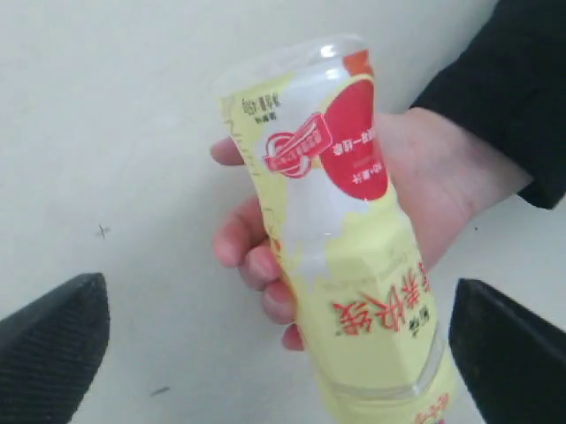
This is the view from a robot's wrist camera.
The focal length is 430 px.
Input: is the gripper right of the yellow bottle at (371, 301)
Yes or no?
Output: No.
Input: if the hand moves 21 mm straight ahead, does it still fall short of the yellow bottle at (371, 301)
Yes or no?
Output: No.
